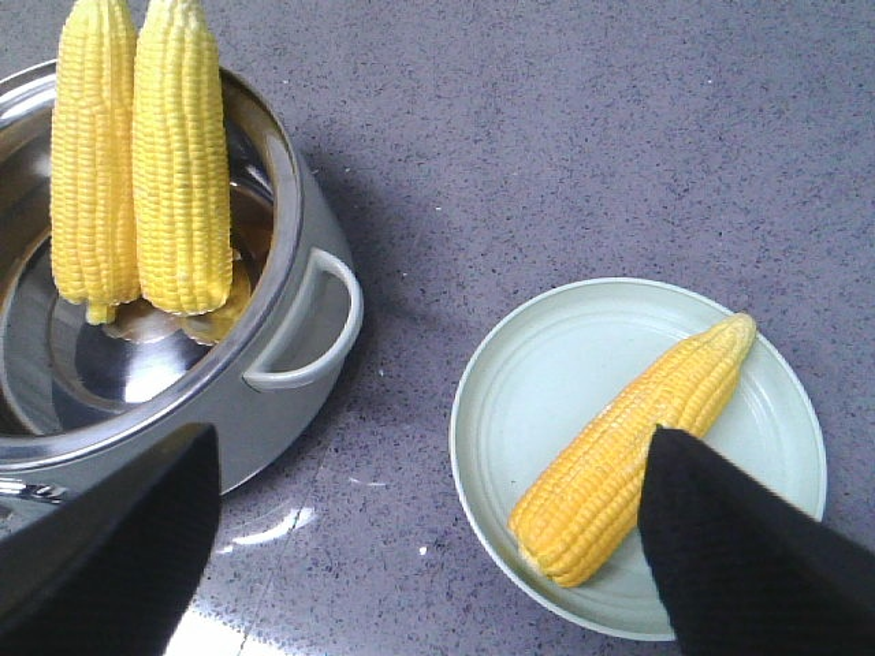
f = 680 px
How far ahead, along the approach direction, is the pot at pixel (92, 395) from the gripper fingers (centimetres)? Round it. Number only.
26
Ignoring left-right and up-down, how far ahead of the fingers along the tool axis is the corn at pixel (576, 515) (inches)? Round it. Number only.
7
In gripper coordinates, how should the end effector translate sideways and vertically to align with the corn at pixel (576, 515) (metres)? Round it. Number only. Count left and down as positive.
-0.07, +0.14
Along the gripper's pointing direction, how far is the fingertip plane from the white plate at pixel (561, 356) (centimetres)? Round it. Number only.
27
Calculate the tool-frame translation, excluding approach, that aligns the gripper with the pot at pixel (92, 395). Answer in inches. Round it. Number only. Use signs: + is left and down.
+8, +5
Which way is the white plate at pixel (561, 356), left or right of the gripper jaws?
right
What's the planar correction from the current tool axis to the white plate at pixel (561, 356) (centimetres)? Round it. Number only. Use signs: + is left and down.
-8, +10
